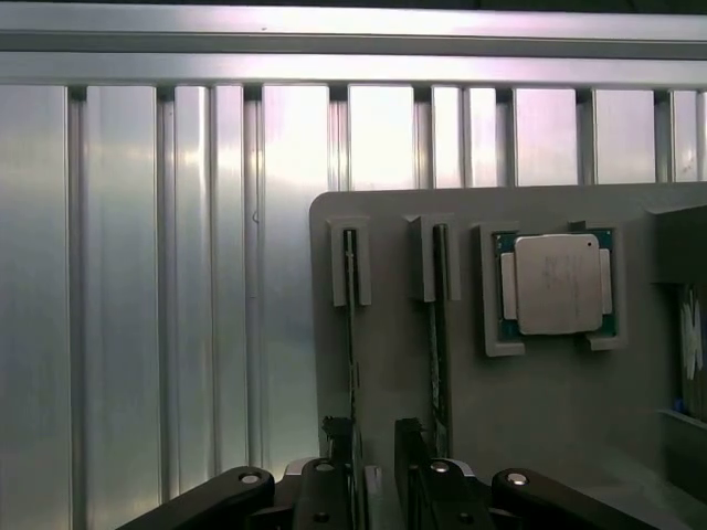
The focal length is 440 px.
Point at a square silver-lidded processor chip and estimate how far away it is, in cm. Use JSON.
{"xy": [558, 265], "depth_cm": 18.6}
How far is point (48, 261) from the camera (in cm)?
19.6
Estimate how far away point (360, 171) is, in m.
0.204
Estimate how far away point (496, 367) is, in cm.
19.7
